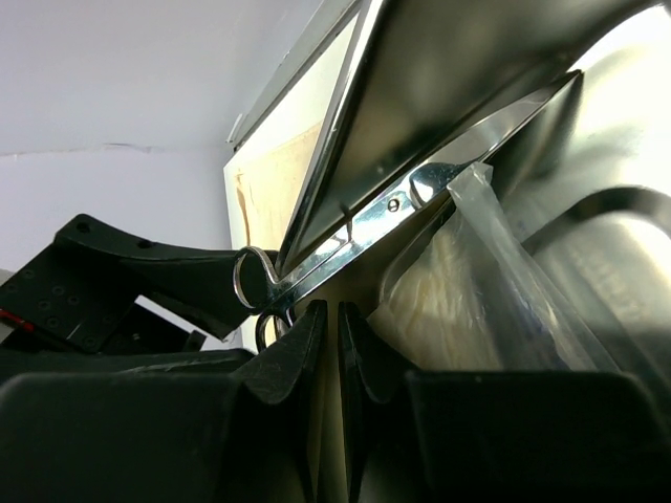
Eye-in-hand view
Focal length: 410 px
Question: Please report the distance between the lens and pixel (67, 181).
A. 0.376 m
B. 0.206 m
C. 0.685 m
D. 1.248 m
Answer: C

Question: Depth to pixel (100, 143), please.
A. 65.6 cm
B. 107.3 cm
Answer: A

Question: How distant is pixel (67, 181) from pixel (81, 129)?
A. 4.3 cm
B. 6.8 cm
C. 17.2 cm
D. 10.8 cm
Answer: C

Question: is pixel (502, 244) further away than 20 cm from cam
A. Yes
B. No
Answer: B

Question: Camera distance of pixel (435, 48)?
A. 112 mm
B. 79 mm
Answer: B

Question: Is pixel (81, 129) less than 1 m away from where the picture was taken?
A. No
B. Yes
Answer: B

